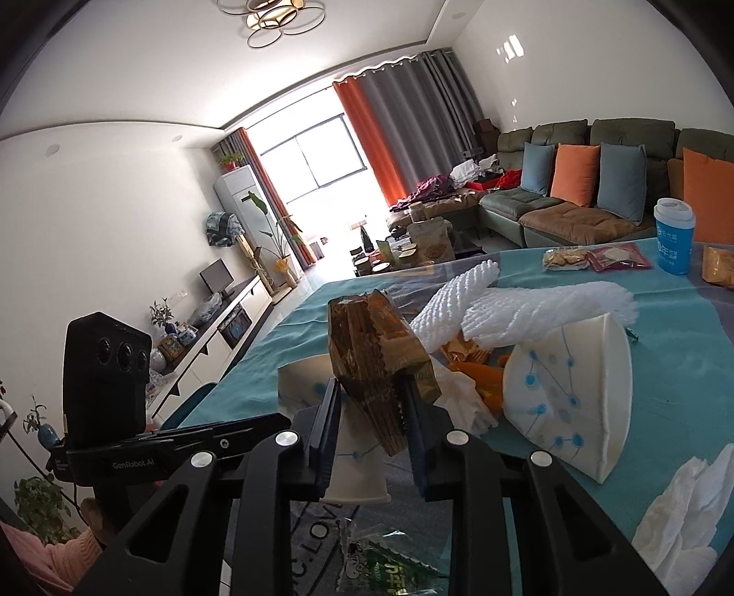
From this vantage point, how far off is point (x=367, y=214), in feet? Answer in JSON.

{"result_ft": 13.6}

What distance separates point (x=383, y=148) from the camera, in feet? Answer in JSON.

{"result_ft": 10.3}

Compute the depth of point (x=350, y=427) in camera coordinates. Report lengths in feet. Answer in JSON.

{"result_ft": 0.4}

